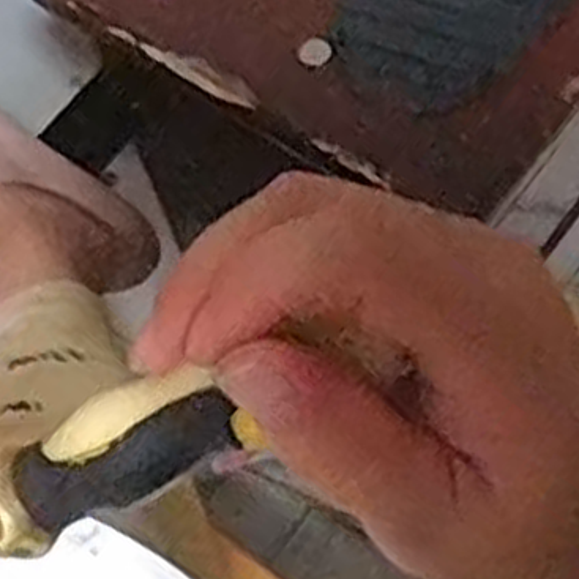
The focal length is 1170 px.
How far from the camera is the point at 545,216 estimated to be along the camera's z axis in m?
1.01

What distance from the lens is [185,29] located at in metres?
0.67

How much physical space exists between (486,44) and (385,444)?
458 millimetres

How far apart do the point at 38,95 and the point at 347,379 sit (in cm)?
85.6

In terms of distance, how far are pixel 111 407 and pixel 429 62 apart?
1.444 ft

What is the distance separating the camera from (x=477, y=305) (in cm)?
22.0

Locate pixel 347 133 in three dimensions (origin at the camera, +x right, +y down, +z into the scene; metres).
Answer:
(0.032, -0.085, 0.634)

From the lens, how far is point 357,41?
0.65m

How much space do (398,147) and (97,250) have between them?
0.817 ft

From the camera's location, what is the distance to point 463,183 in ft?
2.10

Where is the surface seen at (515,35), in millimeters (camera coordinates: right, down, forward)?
(126, -142, 648)

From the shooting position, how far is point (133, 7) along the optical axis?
678 mm

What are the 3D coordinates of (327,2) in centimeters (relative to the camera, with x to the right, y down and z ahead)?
(2.2, -16.4, 66.1)

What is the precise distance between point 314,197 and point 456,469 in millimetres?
60

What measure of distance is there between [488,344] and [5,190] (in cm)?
58.4

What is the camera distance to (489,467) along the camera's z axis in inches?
9.04

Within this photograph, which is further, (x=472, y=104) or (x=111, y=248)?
(x=111, y=248)

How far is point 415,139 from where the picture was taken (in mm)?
637

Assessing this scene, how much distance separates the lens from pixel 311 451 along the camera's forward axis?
22.0 centimetres
